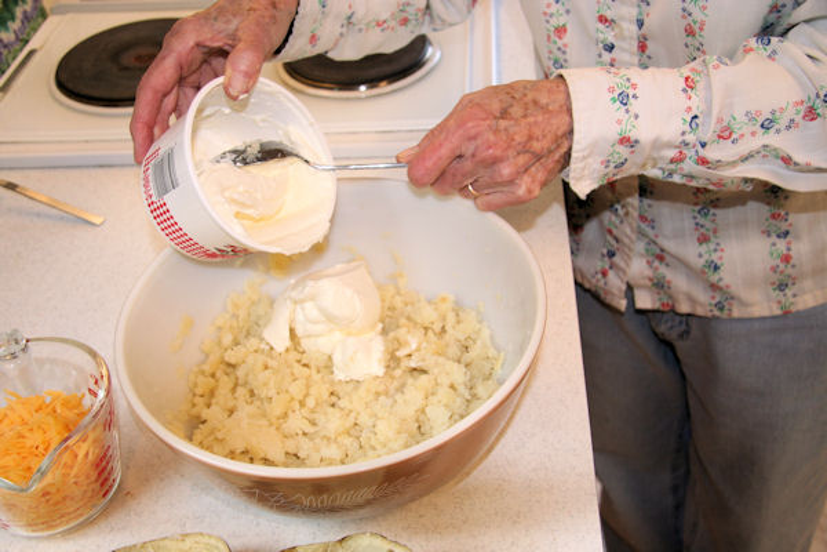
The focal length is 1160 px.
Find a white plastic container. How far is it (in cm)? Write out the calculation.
Pixel: (223, 134)
Endpoints: (161, 232), (284, 89)
Span in pixels = sqrt((284 - 161)^2 + (232 - 89)^2) = 189 px
Real span ≈ 11.5 cm
Depth = focal length * real span / span in pixels = 1160 * 11.5 / 189 = 70.6 cm
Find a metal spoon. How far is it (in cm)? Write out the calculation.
Pixel: (284, 153)
Endpoints: (215, 156), (404, 166)
Span in pixels = sqrt((404 - 215)^2 + (166 - 156)^2) = 189 px
Real span ≈ 12.0 cm
Depth = focal length * real span / span in pixels = 1160 * 12.0 / 189 = 73.7 cm
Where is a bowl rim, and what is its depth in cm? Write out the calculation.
Pixel: (354, 465)
Endpoints: (135, 411), (532, 362)
Span in pixels = sqrt((532 - 135)^2 + (411 - 362)^2) = 400 px
Real span ≈ 21.8 cm
Depth = focal length * real span / span in pixels = 1160 * 21.8 / 400 = 63.2 cm
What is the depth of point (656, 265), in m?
0.891
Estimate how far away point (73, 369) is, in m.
0.710
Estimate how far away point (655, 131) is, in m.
0.705
